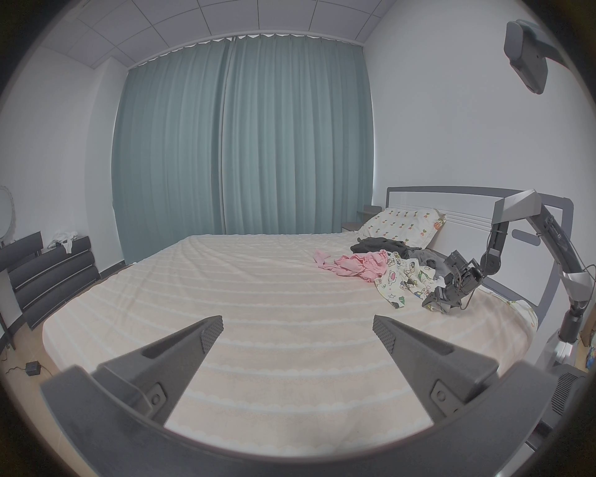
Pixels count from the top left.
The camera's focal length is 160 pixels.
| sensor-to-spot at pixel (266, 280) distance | 26 inches |
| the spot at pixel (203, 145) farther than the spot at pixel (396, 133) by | 8 inches |
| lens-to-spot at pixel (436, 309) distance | 16 inches |
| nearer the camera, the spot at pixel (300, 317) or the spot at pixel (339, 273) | the spot at pixel (300, 317) |
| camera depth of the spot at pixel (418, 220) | 35 inches |
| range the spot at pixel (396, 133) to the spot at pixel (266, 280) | 65 inches |
